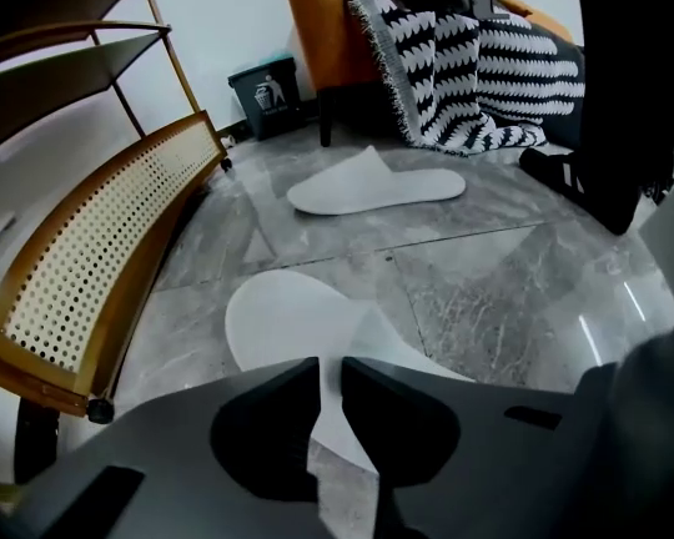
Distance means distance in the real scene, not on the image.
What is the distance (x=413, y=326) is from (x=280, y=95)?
90.4 centimetres

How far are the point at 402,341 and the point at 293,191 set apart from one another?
263mm

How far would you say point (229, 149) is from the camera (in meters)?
0.75

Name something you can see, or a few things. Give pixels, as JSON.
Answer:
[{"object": "small dark bin", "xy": [266, 91]}, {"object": "black-and-white blanket", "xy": [471, 64]}]

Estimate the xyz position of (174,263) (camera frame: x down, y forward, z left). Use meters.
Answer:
(-0.009, 0.266, 0.283)

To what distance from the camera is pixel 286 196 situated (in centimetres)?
31.9

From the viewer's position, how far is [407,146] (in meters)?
0.38

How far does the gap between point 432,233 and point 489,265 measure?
75 millimetres

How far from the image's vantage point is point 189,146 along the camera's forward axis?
0.32 m

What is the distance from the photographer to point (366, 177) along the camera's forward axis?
287mm

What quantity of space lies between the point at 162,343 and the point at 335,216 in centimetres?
28.7

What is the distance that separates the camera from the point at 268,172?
1.347 feet

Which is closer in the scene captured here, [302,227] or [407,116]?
[302,227]

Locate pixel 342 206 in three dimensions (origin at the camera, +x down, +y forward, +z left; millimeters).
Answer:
(-92, 267, -8)

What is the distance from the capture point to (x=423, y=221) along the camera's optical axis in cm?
22.8

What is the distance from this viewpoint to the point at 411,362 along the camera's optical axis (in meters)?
0.14

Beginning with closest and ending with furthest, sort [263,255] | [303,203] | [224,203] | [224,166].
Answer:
[263,255]
[303,203]
[224,203]
[224,166]

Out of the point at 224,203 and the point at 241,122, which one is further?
the point at 241,122
